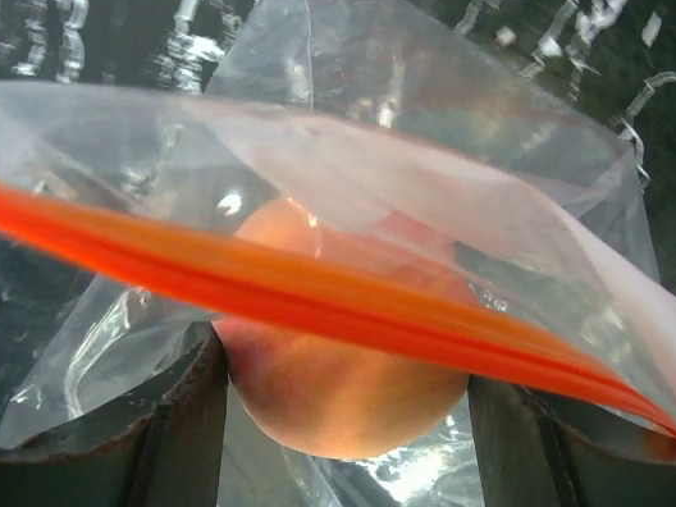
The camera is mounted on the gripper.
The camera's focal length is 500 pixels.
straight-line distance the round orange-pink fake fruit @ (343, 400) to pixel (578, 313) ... 17 centimeters
